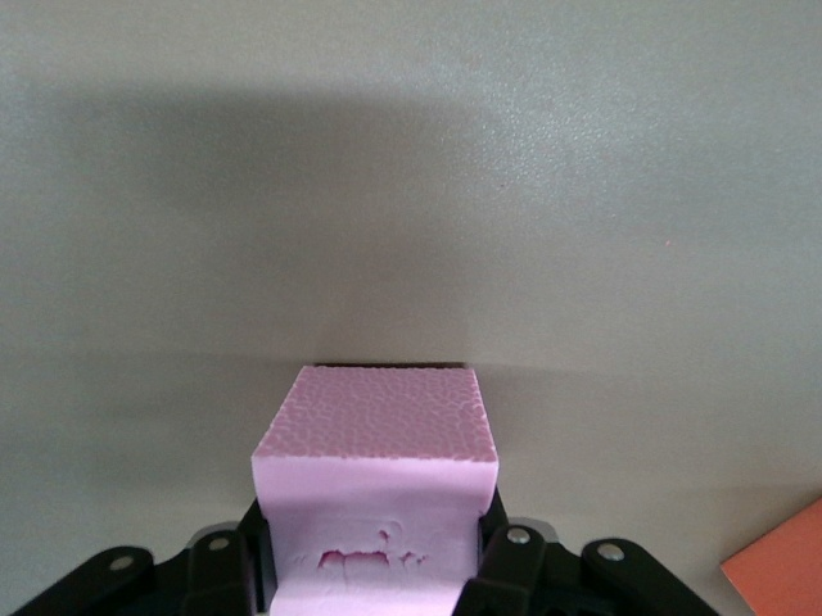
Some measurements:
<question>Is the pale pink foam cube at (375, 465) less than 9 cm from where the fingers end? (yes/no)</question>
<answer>Yes</answer>
